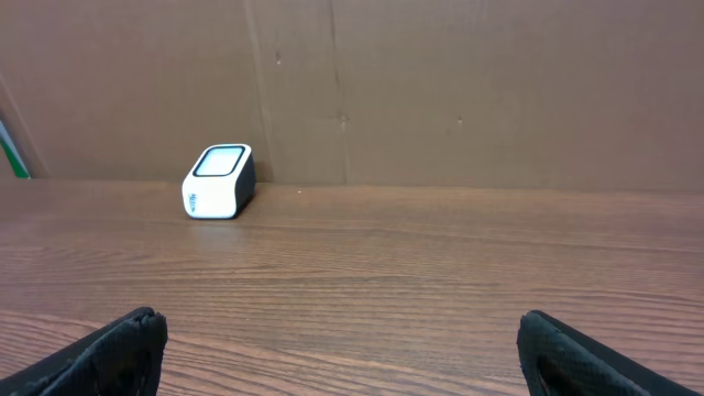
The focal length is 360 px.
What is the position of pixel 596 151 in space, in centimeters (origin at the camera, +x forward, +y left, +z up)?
(53.6, -37.6, 6.8)

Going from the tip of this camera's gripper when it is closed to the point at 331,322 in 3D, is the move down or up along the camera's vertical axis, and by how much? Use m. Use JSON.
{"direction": "down", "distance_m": 0.089}

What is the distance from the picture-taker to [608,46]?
476 mm

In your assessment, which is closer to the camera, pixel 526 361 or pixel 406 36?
pixel 526 361

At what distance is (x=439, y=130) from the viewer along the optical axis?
1.903ft

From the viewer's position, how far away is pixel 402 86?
0.564 meters

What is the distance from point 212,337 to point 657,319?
41.4cm

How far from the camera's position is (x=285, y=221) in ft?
1.797

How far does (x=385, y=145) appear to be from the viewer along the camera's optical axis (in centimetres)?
61.3

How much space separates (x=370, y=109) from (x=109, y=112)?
55.9 centimetres

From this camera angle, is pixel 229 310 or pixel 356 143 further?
pixel 356 143

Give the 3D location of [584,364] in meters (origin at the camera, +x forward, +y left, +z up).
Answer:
(0.069, -0.046, -0.033)

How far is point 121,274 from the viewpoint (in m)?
0.452

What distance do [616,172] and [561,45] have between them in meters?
0.214

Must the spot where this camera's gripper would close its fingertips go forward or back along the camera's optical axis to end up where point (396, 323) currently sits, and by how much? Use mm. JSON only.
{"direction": "forward", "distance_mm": 246}

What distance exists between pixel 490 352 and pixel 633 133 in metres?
0.425

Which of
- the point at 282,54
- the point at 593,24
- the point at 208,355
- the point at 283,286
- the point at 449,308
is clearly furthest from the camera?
the point at 282,54

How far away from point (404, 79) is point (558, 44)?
0.216m

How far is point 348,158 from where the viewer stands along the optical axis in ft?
2.100

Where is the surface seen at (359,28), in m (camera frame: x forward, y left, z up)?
(0.542, -0.016, 0.257)

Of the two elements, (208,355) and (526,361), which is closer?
(526,361)

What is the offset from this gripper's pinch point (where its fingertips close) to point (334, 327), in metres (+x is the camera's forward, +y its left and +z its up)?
(0.249, 0.013, -0.091)

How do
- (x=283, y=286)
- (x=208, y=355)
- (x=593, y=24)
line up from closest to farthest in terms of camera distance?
(x=208, y=355) → (x=283, y=286) → (x=593, y=24)

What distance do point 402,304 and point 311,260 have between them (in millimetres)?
135

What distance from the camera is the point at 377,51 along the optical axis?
55.0 cm

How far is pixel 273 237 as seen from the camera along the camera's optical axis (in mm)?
509

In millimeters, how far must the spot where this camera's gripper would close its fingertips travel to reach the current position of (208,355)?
285
